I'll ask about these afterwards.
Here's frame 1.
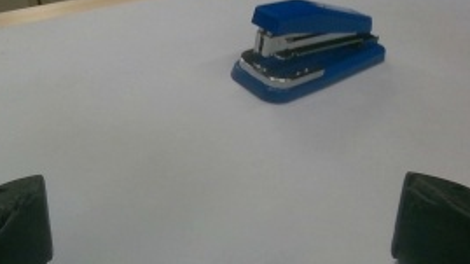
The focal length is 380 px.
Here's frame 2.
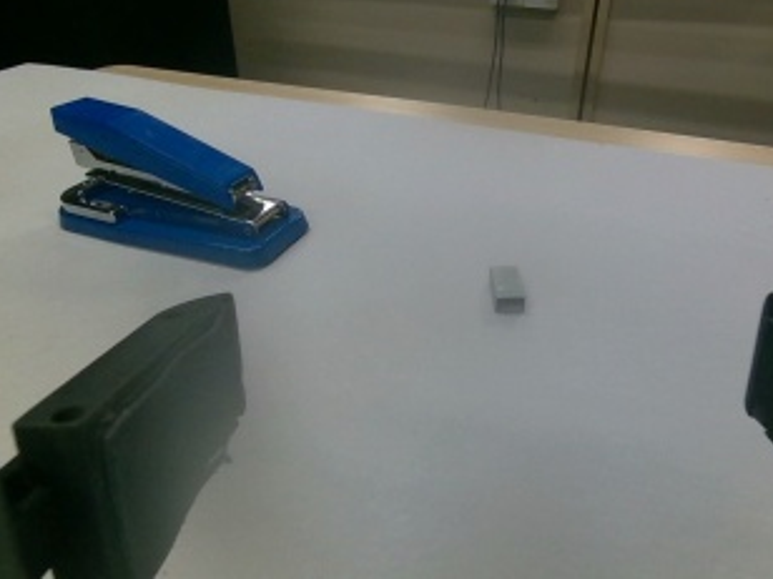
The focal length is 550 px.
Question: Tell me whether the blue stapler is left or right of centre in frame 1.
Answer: right

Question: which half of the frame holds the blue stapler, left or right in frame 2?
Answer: left

